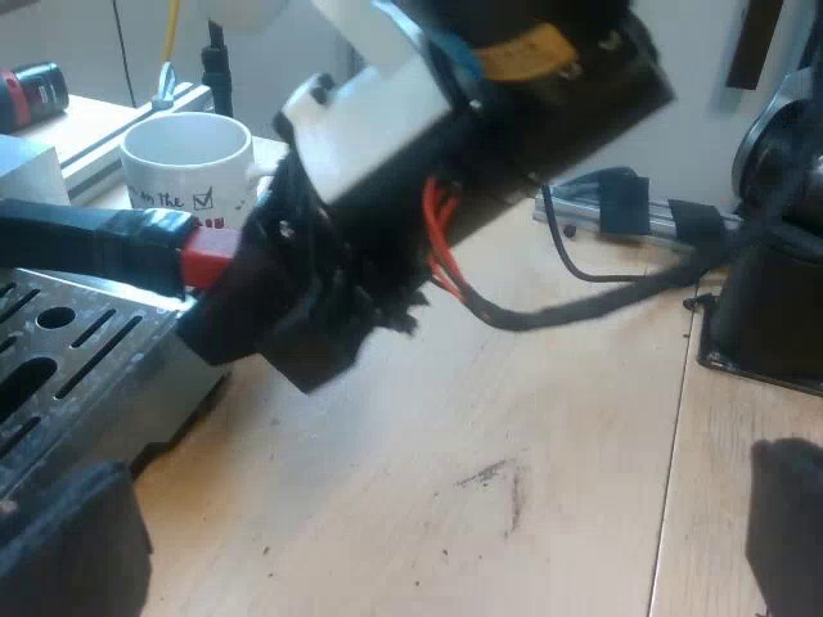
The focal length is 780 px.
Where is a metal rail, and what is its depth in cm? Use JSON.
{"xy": [670, 219], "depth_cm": 60.9}
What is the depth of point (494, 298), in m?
0.542
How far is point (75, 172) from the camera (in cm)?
59.3
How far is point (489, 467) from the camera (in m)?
0.421
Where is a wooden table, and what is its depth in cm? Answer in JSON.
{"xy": [425, 424], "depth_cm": 44.4}
